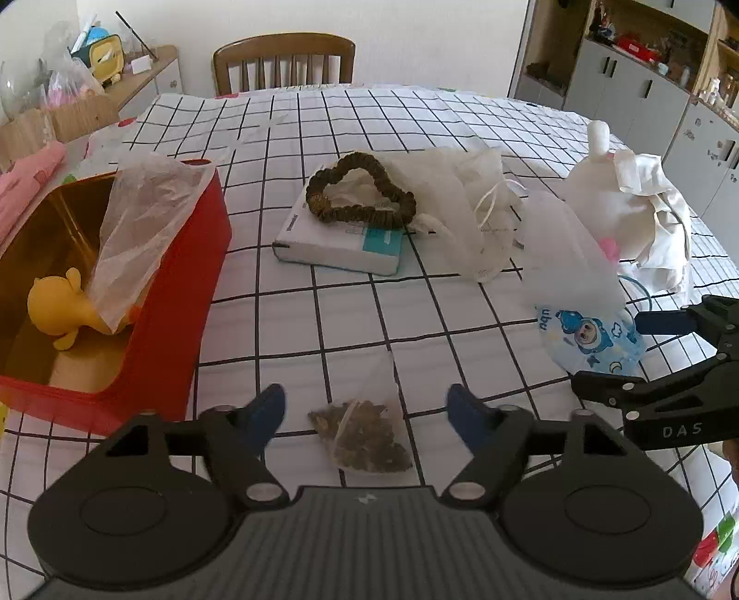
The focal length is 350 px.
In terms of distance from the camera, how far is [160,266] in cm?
15.1

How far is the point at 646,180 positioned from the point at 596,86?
254.4 cm

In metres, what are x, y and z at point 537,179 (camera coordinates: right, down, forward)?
(0.205, -0.154, 0.358)

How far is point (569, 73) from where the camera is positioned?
2.014 m

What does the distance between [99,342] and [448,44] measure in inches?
55.52

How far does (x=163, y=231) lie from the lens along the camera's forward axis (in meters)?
0.167

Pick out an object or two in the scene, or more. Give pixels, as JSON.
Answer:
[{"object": "crinkled clear plastic bag", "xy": [138, 231]}]

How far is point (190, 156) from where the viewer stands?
34.5cm

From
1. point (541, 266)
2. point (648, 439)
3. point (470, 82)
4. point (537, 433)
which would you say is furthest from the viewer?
point (470, 82)

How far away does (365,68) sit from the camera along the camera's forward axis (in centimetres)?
104.7

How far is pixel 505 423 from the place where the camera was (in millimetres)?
89

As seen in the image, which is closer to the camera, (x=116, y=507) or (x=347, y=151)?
(x=116, y=507)

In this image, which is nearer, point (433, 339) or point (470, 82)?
point (433, 339)

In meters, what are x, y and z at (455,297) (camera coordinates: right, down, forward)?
(0.062, -0.007, 0.235)

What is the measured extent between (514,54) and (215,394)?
159.3 cm

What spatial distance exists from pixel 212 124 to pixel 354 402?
428 millimetres

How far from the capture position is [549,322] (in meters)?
0.225

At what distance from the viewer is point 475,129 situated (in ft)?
1.418
